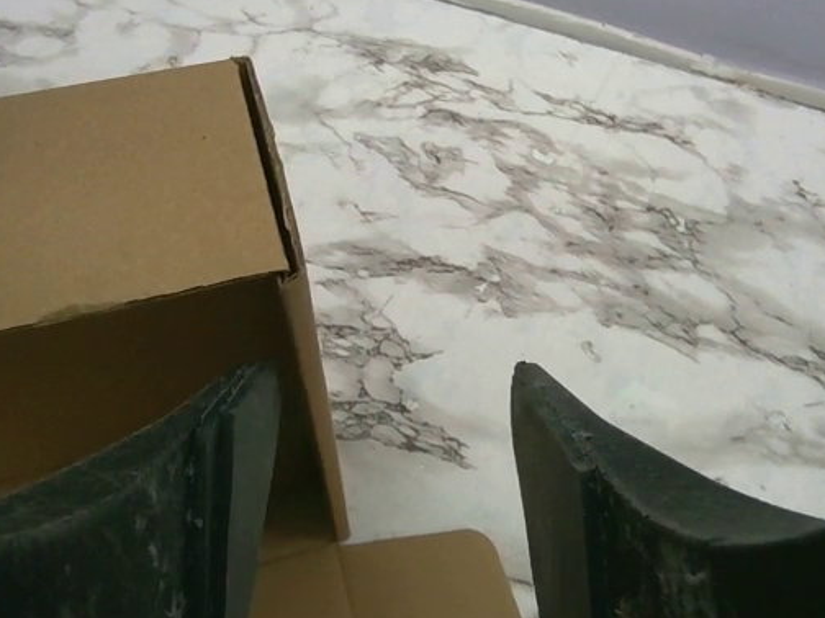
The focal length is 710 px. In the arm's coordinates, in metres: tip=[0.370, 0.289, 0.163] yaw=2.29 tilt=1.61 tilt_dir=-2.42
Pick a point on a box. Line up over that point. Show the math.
Box: pixel (10, 260)
Spot straight below the gripper: (402, 609)
Error right in the image ≈ -0.065 m
Error up in the image ≈ 0.000 m
Image right, in the arm's axes = (cos(yaw), sin(yaw)) = (cos(2.29), sin(2.29)) = (-0.659, 0.752)
Image up, in the arm's axes = (-sin(yaw), cos(yaw)) = (-0.752, -0.659)
Move = error right × image right + error up × image up = -0.065 × (-0.659, 0.752) + 0.000 × (-0.752, -0.659) = (0.043, -0.049) m
Target = tip + move = (0.370, 0.289) + (0.043, -0.049) = (0.413, 0.240) m
Length of the move = √(0.043² + (-0.049)²) = 0.065 m
Lined up already (within 0.02 m)? 0.065 ≥ 0.02, so no
